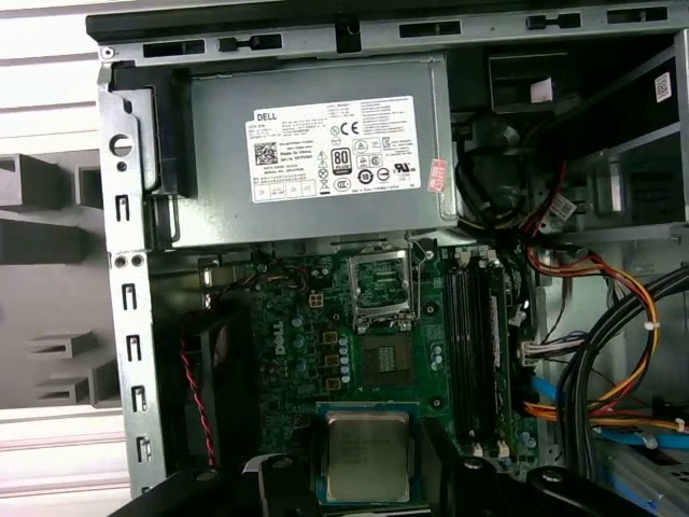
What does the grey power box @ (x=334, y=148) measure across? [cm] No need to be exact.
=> 8 centimeters.
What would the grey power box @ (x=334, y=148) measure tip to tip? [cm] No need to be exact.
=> 12 centimeters.
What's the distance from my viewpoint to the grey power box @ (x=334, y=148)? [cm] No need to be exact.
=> 19 centimeters.
